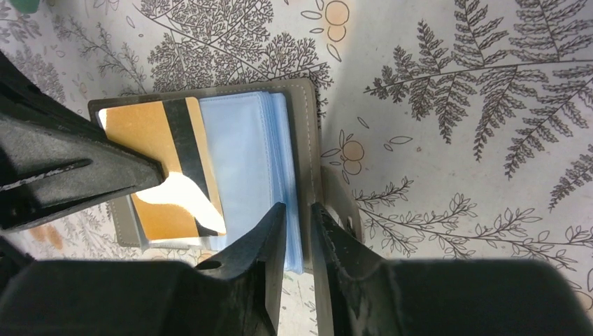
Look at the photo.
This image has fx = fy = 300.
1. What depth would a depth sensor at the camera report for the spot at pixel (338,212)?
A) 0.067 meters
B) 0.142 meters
B) 0.142 meters
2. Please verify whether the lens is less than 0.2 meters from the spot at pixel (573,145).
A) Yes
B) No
A) Yes
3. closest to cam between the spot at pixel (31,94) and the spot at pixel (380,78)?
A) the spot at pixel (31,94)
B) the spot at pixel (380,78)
B) the spot at pixel (380,78)
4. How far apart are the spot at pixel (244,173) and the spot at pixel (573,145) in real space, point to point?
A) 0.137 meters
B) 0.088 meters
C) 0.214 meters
A) 0.137 meters
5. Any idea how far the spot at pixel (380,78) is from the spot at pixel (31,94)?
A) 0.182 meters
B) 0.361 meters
A) 0.182 meters
